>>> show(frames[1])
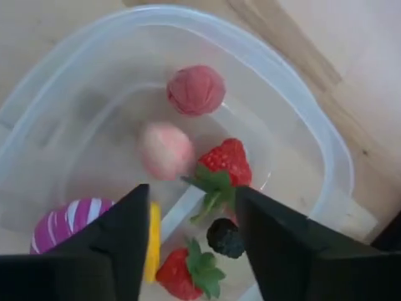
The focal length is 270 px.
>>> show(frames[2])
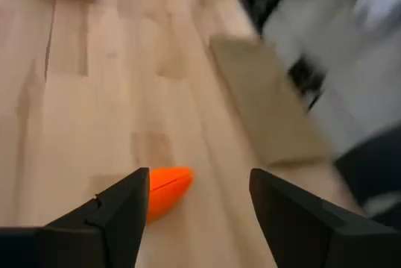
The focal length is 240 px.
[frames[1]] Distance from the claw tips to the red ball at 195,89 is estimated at 2.3 inches.
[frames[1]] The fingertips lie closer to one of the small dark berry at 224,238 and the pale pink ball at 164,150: the pale pink ball.
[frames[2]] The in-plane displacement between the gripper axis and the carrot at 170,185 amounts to 0.8 inches left and 3.0 inches down.
